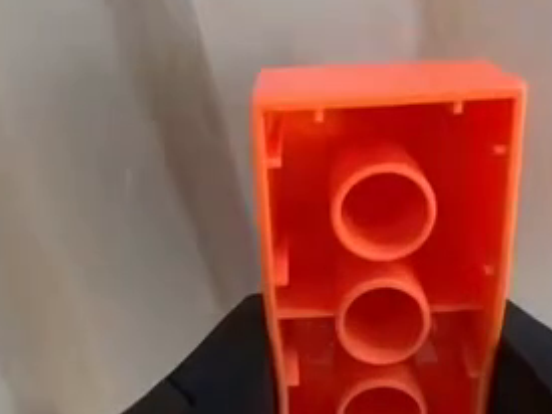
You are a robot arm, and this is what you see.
depth at the orange block at pixel [388, 252]	80 mm.
point [340, 372] z distance from camera	91 mm.
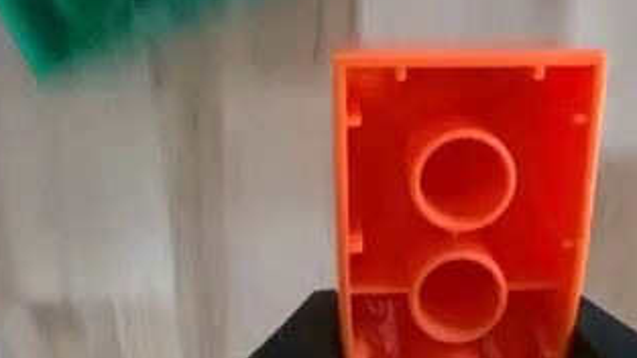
depth at point [330, 234]	150 mm.
the orange brick at pixel [467, 310] z distance from camera	85 mm.
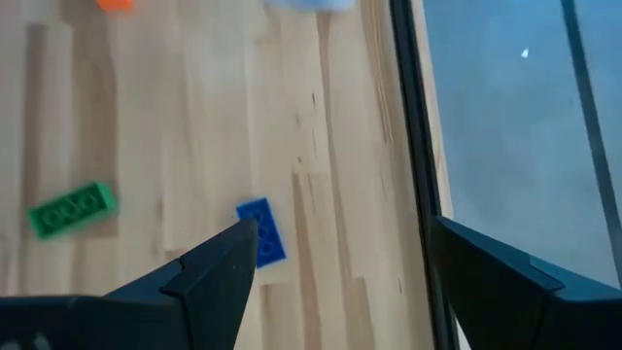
depth at point [420, 181]	364 mm.
point [484, 53] z distance from camera	1417 mm.
